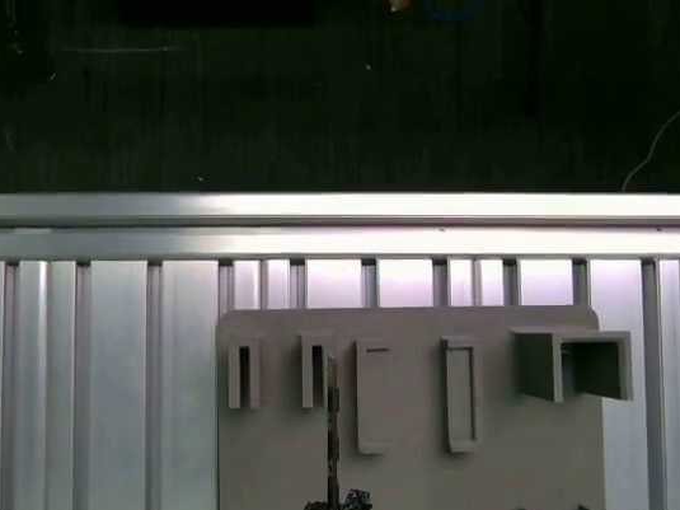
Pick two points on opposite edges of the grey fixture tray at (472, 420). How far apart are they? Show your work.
Physical span ≈ 20.7 cm
Edge pixels: (218, 461), (602, 455)
Span in the image = √((602 - 218)² + (461 - 455)²) = 384 px
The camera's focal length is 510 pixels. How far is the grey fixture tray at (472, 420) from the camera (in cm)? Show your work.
Distance from the camera = focal length × physical span / span in the image = 510 × 20.7 / 384 = 27.5 cm
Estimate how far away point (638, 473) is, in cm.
27.6
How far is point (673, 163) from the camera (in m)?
1.110
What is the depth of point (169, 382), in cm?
27.4
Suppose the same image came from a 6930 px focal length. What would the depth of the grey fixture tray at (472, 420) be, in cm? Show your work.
Distance from the camera = focal length × physical span / span in the image = 6930 × 20.7 / 384 = 373.6 cm
